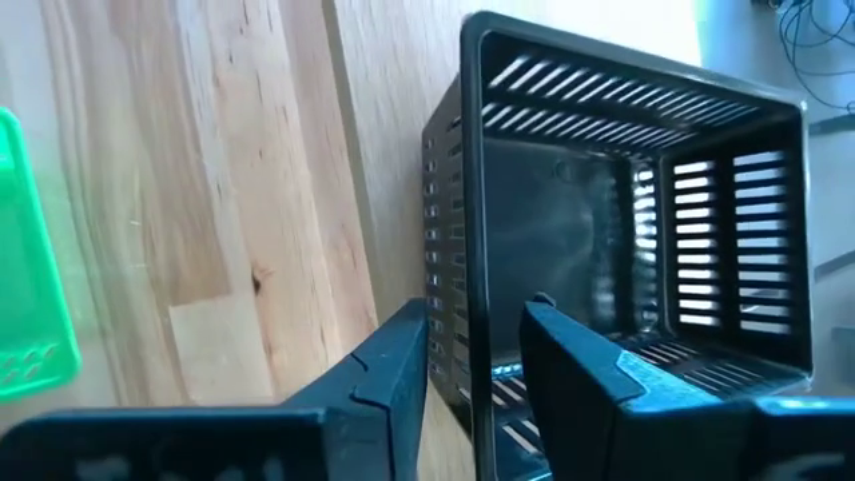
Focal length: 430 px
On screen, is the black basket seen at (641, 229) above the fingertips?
yes

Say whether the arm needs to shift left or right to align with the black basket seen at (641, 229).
right

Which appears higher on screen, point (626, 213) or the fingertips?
point (626, 213)

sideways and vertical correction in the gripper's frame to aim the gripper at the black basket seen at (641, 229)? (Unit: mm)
125 to the right, 36 down

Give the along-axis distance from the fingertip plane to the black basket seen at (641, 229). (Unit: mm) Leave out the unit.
173

